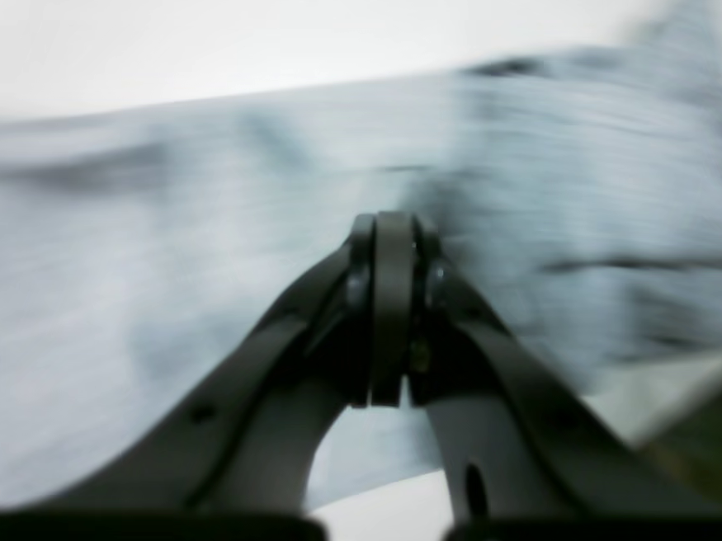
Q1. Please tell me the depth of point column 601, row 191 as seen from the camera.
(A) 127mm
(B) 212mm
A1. (B) 212mm

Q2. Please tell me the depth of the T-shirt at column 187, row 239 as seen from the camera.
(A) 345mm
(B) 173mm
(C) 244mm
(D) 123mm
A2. (B) 173mm

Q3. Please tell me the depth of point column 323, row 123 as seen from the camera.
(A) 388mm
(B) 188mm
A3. (B) 188mm

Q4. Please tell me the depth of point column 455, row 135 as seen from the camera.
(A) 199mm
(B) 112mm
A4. (A) 199mm

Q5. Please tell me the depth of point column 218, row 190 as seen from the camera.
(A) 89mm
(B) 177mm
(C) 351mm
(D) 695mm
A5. (B) 177mm

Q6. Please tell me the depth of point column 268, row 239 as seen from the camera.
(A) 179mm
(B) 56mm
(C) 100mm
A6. (A) 179mm

